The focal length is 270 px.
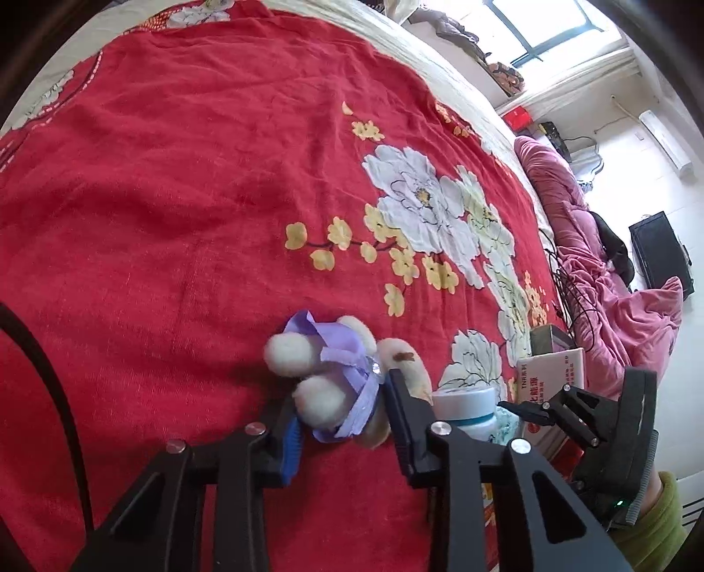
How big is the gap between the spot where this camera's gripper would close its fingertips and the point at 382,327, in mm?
43

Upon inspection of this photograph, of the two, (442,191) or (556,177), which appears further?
(556,177)

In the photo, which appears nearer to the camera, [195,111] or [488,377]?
[195,111]

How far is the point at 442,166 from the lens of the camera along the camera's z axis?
29.6 centimetres

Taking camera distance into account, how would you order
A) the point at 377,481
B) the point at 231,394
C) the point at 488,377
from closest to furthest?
1. the point at 231,394
2. the point at 377,481
3. the point at 488,377

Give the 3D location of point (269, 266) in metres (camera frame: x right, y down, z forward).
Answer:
(-0.041, -0.021, 0.133)

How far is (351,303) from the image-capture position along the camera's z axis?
15.4cm

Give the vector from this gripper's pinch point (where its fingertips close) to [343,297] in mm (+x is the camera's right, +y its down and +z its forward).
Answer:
(-3, -41, 22)

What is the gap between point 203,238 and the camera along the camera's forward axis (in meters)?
0.115

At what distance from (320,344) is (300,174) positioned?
0.115 m

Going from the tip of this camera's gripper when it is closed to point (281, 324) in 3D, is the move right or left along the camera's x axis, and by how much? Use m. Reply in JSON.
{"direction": "left", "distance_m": 0.033}

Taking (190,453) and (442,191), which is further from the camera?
(442,191)

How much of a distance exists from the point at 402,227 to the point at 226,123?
155 mm

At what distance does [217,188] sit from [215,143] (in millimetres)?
37

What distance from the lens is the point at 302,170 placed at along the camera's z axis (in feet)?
0.532

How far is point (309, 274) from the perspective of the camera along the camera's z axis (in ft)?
0.474

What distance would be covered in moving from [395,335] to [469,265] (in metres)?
0.141

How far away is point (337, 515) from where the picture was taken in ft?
0.361

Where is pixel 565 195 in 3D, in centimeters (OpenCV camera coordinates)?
(81.5, -42.5, 71.1)

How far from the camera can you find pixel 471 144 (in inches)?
15.37

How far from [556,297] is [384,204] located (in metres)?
0.546

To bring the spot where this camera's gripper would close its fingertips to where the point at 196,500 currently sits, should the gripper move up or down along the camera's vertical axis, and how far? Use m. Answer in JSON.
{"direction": "down", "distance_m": 0.023}

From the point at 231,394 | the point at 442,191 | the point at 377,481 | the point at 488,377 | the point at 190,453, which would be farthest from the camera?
the point at 442,191

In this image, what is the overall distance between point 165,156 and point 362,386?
15.6 centimetres

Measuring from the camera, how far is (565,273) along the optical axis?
2.089ft

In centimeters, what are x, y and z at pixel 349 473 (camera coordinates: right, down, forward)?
(0.0, 8.5, 12.1)

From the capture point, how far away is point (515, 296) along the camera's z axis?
31.2 cm
